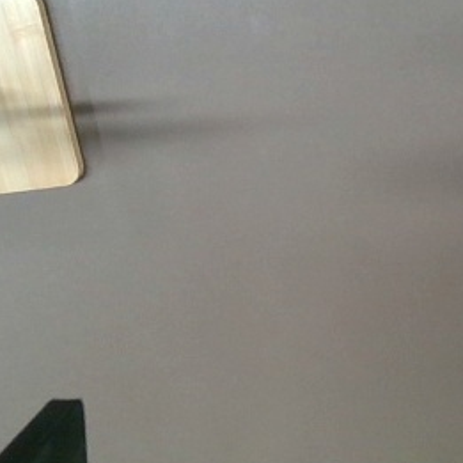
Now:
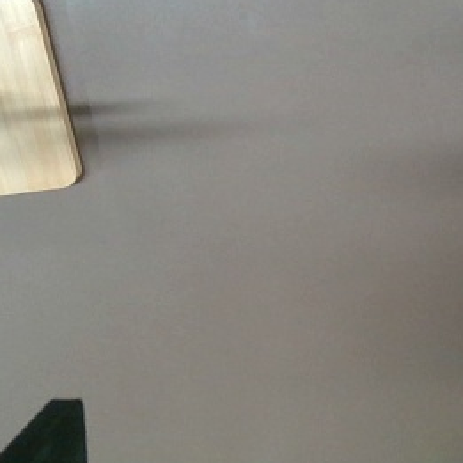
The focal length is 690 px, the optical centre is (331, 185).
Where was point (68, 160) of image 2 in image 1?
[70, 158]
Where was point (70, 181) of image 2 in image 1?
[72, 179]
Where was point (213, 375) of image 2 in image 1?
[214, 373]
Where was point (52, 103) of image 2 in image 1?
[54, 101]
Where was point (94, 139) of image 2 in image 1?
[96, 137]
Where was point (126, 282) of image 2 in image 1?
[128, 281]
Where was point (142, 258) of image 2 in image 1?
[144, 256]
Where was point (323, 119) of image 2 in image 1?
[325, 118]
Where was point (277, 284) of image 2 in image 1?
[278, 283]
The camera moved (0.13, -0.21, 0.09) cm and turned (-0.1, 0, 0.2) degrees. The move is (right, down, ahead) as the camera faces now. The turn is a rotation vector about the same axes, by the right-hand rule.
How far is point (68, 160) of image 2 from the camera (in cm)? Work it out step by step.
Same point in image 1: (70, 158)
Lens distortion: small
Corrected for the turn = (70, 158) rotated by (0.1, 0, -0.2) degrees = (70, 158)
Parallax in x = 70 - 68 = 2 px, too small to triangulate
Estimated depth: about 57.6 cm
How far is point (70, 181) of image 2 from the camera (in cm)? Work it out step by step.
Same point in image 1: (72, 179)
Lens distortion: small
Corrected for the turn = (72, 179) rotated by (0.1, 0, -0.2) degrees = (72, 179)
Parallax in x = 72 - 70 = 2 px, too small to triangulate
Estimated depth: about 58.1 cm
